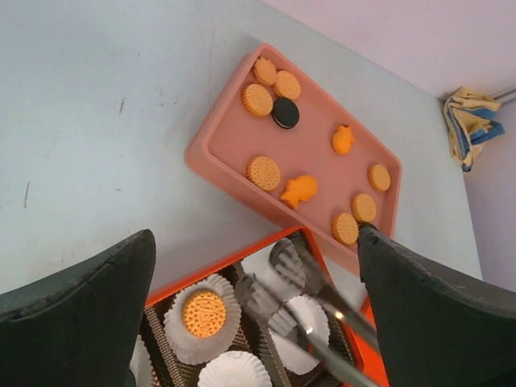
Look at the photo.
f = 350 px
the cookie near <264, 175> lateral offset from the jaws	0.8 cm to the right.
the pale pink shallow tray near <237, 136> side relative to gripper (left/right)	Left.
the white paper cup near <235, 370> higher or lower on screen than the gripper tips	Lower.
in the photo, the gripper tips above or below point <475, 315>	Above.
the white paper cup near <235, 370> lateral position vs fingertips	2.5 cm to the left.
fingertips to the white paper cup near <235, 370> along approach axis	1.2 cm.
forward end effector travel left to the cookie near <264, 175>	22.6 cm.
